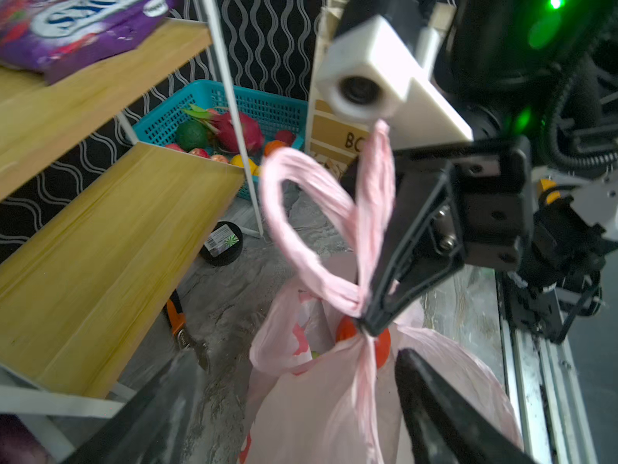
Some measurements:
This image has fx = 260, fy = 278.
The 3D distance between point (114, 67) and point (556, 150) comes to 12.8 inches.
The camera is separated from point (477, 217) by 6.0 inches.
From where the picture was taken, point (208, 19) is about 8.7 inches away.
